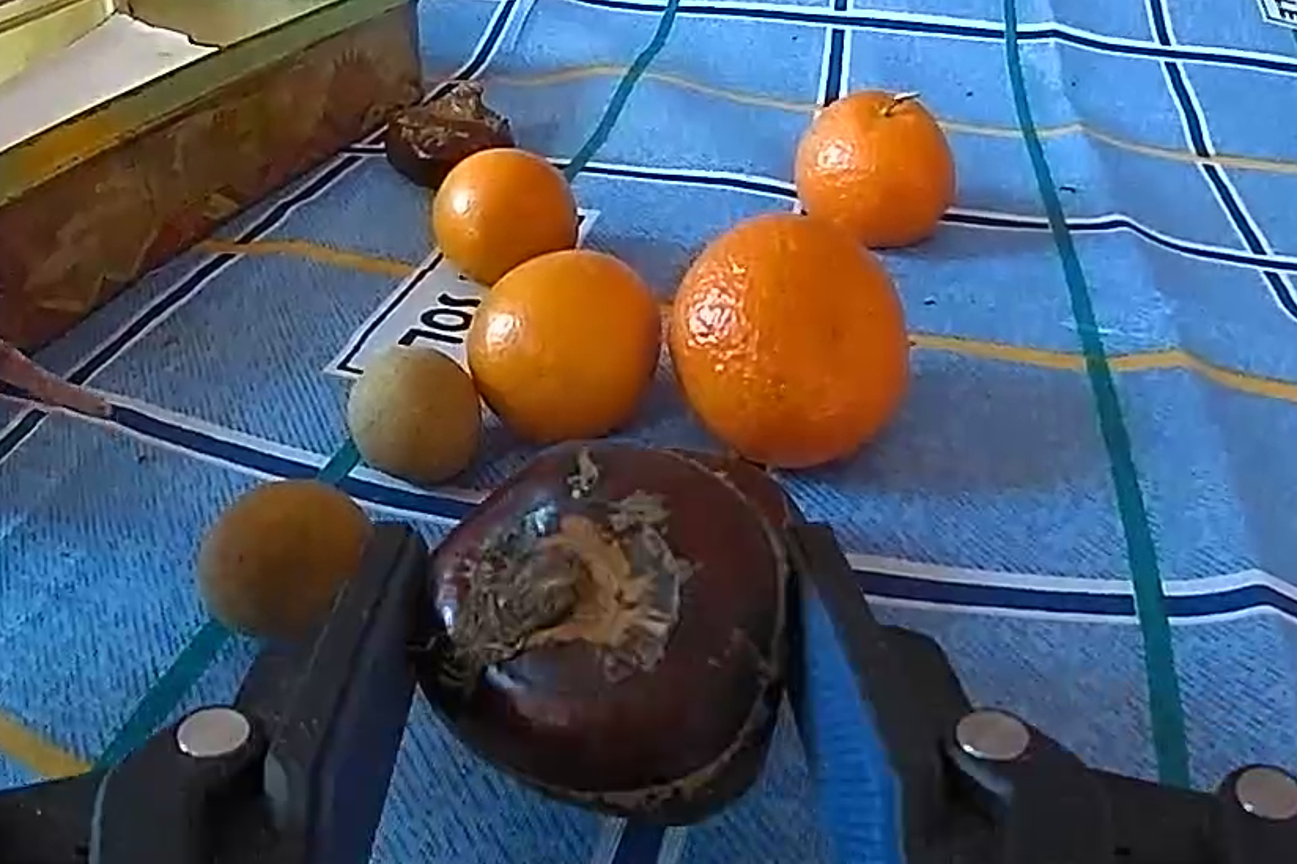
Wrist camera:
[INFO] required jaw opening for the small yellow fruit at (x=411, y=411): 2.6 cm
